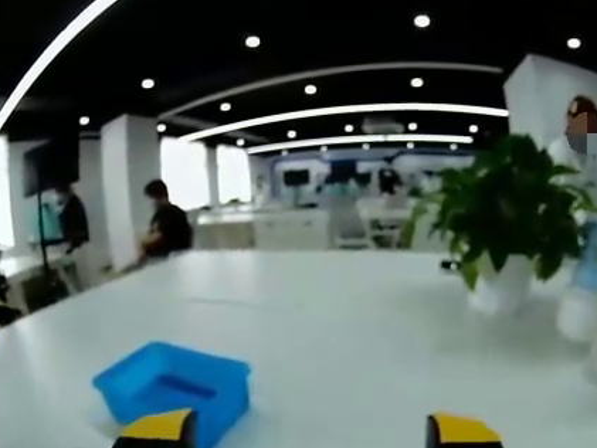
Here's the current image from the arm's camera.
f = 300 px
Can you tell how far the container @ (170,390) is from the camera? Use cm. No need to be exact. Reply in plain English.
Looking through the camera, the container @ (170,390) is about 32 cm away.

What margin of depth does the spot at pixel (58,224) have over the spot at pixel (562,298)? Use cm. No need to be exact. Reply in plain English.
Along the optical axis, the spot at pixel (58,224) is offset behind the spot at pixel (562,298) by 111 cm.

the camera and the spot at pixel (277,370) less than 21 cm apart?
no

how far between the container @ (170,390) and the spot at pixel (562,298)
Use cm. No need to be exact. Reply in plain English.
The direct distance between the container @ (170,390) and the spot at pixel (562,298) works out to 80 cm.

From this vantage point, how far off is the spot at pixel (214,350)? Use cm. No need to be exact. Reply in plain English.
The spot at pixel (214,350) is at a depth of 44 cm.

